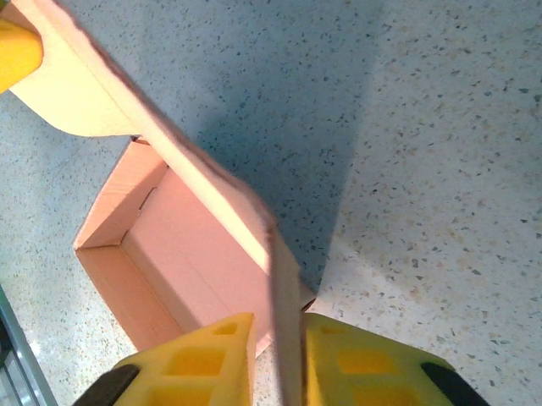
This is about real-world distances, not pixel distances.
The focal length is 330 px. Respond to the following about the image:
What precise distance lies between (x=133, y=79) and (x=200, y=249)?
0.575 feet

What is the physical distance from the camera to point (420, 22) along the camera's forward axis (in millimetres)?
180

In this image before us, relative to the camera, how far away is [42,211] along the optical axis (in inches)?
14.43

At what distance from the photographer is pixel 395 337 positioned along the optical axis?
0.180 m

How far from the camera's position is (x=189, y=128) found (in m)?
0.262

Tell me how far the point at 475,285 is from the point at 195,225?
0.582ft

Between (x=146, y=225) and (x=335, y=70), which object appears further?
(x=146, y=225)

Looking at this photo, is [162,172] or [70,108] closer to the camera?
[70,108]

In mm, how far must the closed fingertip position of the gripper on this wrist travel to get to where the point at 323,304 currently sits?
115

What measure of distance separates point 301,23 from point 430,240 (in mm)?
159

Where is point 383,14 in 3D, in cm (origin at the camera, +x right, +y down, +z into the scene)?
(6.4, -11.1, 19.0)

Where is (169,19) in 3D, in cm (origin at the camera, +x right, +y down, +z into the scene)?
(-8.7, -15.9, 27.9)

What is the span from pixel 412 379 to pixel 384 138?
0.499 ft

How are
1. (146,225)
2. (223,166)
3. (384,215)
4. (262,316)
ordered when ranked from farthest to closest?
(146,225) > (223,166) > (262,316) > (384,215)

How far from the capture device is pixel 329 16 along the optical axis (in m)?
0.207

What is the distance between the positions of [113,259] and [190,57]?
17.4 cm

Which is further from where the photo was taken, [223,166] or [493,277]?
[223,166]

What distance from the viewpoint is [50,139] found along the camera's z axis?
0.365 m

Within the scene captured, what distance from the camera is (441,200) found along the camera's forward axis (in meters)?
0.172

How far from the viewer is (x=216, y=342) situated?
7.2 centimetres

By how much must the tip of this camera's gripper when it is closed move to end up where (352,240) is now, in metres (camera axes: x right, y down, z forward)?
(0.046, -0.015, 0.101)

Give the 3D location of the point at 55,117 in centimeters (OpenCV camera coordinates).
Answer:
(-11.2, -4.6, 16.9)

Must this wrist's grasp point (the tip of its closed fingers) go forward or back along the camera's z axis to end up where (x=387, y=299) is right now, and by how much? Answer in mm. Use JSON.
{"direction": "forward", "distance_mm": 90}

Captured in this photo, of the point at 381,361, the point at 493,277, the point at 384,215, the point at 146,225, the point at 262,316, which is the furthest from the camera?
the point at 146,225

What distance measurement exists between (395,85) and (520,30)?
59 mm

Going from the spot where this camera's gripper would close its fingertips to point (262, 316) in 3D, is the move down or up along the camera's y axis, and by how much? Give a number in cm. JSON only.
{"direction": "down", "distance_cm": 3.8}

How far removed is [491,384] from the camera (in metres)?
0.158
